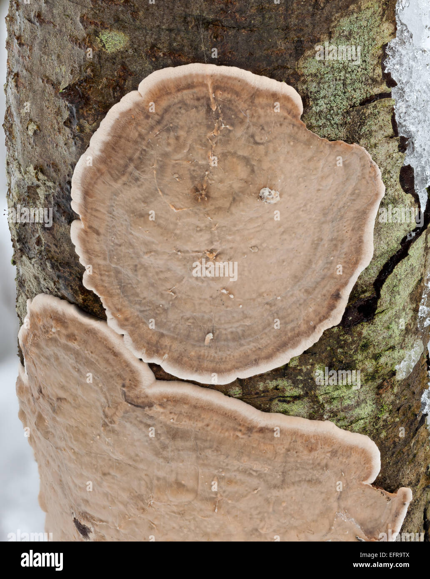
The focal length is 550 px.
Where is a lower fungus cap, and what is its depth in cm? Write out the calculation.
Location: (182, 451)
Edge pixels: (17, 390), (399, 526)
Span in the image = √((399 - 17)² + (526 - 390)²) = 405 px
Physical span ≈ 9.5 cm
Depth = focal length · physical span / span in the image = 550 · 9.5 / 405 = 12.9 cm
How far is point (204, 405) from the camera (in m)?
0.126
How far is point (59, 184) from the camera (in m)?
0.124
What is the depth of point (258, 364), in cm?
12.1
